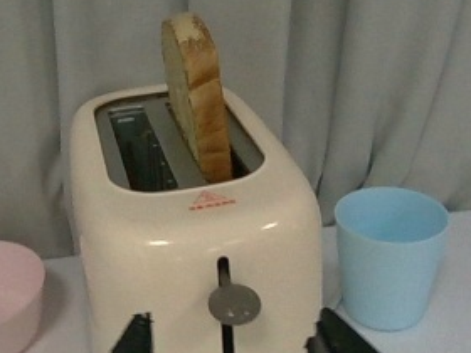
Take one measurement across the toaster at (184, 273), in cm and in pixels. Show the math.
Actual size ≈ 12.4 cm
Endpoints: (88, 289), (320, 252)
Size in the image = √((320 - 88)² + (289 - 252)²) = 235 px
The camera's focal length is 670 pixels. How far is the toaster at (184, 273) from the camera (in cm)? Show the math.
Depth = focal length · actual size / size in the image = 670 · 12.4 / 235 = 35.4 cm
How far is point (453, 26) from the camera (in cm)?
49.7
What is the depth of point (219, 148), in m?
0.39
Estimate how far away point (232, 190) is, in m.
0.35
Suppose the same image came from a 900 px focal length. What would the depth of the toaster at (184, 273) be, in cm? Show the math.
Depth = focal length · actual size / size in the image = 900 · 12.4 / 235 = 47.5 cm
